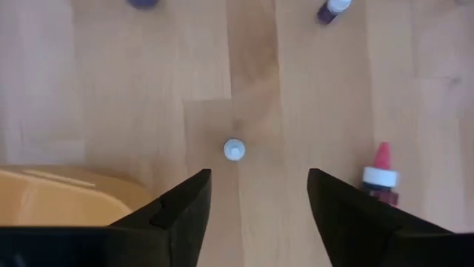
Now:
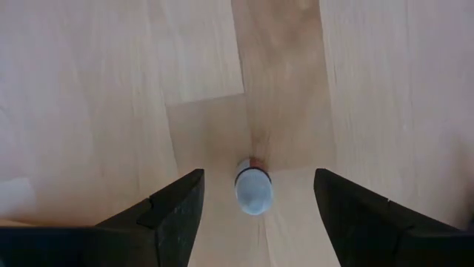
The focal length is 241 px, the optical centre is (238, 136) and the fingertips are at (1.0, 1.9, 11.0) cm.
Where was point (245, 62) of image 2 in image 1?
[233, 81]
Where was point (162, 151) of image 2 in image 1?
[177, 130]
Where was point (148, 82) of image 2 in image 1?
[173, 86]
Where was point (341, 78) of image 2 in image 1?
[287, 96]
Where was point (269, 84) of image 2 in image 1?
[246, 95]
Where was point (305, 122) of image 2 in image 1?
[266, 119]
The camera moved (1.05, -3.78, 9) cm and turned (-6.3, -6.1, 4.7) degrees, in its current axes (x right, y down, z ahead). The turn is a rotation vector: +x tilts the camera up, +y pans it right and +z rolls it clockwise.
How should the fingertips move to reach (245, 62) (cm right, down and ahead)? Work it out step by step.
Same point in image 1: (233, 81)
Lens distortion: small, but the shift is too small to rely on once the turn is undone
Depth: about 13.8 cm
Right of the camera = (x - centre x) * depth / focal length = (245 - 238) * 13.8 / 241 = 0.4 cm
Down from the camera = (y - centre y) * depth / focal length = (62 - 136) * 13.8 / 241 = -4.2 cm
From the fingertips = (right, down, depth) - fingertips = (0.4, -4.2, 13.8) - (1.0, 1.9, 11.0) = (-0.6, -6.1, 2.8) cm
Is that point where the fingertips would close? no
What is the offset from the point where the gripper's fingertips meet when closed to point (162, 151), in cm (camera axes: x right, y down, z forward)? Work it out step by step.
Same point in image 1: (177, 130)
Lens distortion: small
With the camera's turn undone = (177, 130) rotated by (6.3, 6.1, -4.7) degrees = (202, 108)
Shift in y = 108 - 151 = -43 px
Pixels from centre = 108 - 136 = -28 px
Depth = (focal length * move down - pixels from centre * move ahead) / shift = (241 * (-3.78) - (-28) * 9) / (-43) = (-910.98 - (-252)) / (-43) = -658.98 / (-43) = 15.3 cm
Right of the camera = (x - centre x) * depth / focal length = (162 - 238) * 15.3 / 241 = -4.8 cm
Down from the camera = (y - centre y) * depth / focal length = (151 - 136) * 15.3 / 241 = 1.0 cm
From the fingertips = (right, down, depth) - fingertips = (-4.8, 1.0, 15.3) - (1.0, 1.9, 11.0) = (-5.8, -0.9, 4.3) cm
Is that point where the fingertips would close? no
